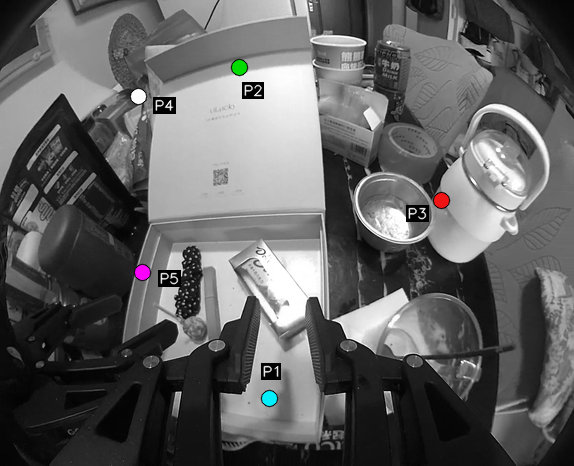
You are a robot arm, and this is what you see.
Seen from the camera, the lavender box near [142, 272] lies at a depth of two hundred thirty-three millimetres.
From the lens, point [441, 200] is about one hundred ninety-one millimetres away.
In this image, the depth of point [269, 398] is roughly one hundred ninety-three millimetres.
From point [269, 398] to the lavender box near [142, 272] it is two hundred nine millimetres.
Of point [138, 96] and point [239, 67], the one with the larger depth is point [138, 96].
